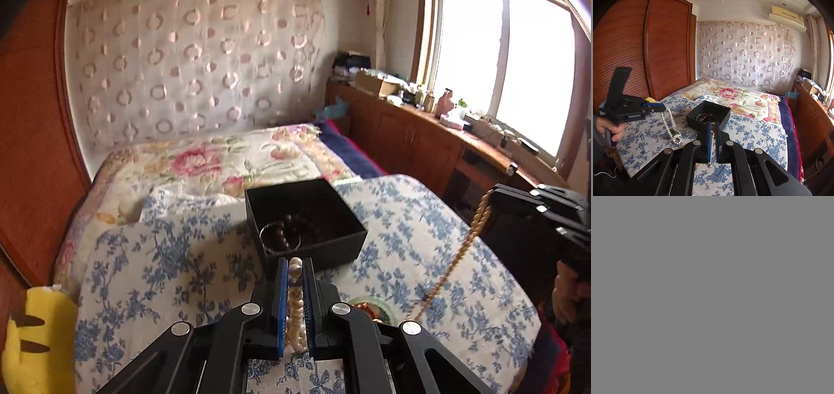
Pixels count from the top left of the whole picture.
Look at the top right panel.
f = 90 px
What depth would a depth sensor at the camera report for the black box at pixel (709, 116)? Roughly is fine. Spell it out.

Thirty-eight centimetres.

I need to know if point (769, 132) is closer than 50 centimetres to the camera.

Yes.

How far does the camera sit from point (761, 110)? Roughly is fine. Spell it out.

Ninety-two centimetres.

Can you estimate how far point (714, 100) is from the black box at pixel (709, 116)? Roughly is fine. Spell it out.

Sixty-nine centimetres.

